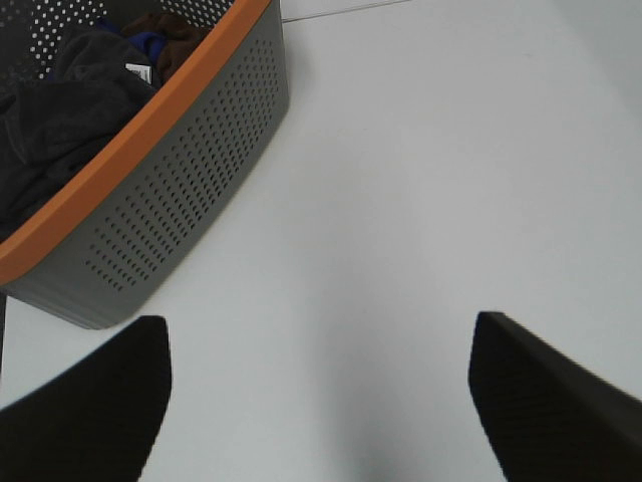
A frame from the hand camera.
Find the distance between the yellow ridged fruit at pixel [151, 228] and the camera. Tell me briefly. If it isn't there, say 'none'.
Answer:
none
Camera distance of the grey perforated basket at pixel [192, 171]? Tell me briefly. If it isn't there, say 'none'.
Answer:
About 16.5 inches.
